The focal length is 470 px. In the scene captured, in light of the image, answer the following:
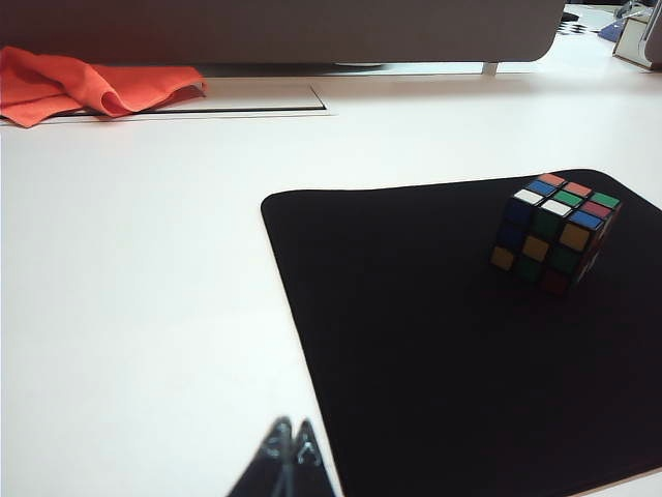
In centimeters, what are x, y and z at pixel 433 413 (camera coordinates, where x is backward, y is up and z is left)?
(-24.5, -8.5, -4.9)

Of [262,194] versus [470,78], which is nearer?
[262,194]

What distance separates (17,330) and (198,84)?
1.502ft

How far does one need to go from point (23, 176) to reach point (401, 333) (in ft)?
1.181

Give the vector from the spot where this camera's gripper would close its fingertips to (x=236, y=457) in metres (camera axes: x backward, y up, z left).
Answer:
(-0.127, -0.059, 0.039)

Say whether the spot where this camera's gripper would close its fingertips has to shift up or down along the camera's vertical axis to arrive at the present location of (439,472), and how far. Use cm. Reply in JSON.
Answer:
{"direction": "down", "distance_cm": 6.6}

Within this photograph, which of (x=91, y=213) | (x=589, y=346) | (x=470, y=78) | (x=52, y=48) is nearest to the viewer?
(x=589, y=346)

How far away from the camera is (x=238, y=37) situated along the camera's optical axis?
639mm

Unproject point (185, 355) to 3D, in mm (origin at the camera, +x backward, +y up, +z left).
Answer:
(-267, -60, 88)

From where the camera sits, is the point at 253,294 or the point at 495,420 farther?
the point at 253,294

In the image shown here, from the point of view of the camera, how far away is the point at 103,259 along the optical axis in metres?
0.331

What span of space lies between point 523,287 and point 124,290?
27.2cm

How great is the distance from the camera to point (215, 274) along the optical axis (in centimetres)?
32.6

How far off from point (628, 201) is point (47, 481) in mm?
494

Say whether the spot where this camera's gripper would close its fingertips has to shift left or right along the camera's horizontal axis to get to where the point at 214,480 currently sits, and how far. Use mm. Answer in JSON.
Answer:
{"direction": "left", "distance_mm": 47}

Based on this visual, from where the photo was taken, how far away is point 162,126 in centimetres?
52.3

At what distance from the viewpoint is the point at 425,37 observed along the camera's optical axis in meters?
0.708

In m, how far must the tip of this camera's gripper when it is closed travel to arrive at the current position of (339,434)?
0.146

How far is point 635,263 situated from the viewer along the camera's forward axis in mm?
366

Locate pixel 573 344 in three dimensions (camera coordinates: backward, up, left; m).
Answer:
(-0.292, -0.058, -0.144)

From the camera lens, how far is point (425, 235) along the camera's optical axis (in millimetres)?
379

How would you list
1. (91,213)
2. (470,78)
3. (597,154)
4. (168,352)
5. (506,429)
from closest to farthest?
(506,429) → (168,352) → (91,213) → (597,154) → (470,78)

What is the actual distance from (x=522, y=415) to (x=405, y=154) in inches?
12.72

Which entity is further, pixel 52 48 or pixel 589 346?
pixel 52 48

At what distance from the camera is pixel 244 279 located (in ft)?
1.064

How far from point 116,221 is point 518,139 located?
1.479 ft

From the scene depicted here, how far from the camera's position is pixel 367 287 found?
32.2 cm
